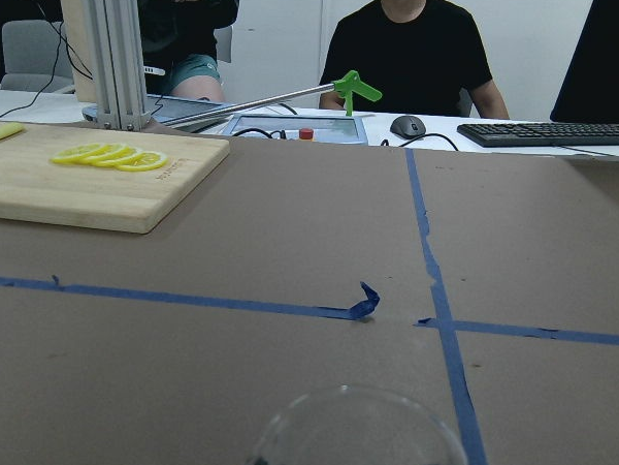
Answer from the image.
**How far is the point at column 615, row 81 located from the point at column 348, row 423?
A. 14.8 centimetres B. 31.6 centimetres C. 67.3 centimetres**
C

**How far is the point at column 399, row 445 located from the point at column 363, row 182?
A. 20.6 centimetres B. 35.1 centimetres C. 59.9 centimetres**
B

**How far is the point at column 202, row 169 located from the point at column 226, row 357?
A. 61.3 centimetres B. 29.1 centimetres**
B

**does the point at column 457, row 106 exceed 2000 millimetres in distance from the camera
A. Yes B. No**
B

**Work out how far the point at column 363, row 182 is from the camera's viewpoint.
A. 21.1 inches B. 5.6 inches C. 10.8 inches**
A

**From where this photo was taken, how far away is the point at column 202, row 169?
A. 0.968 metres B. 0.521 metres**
B

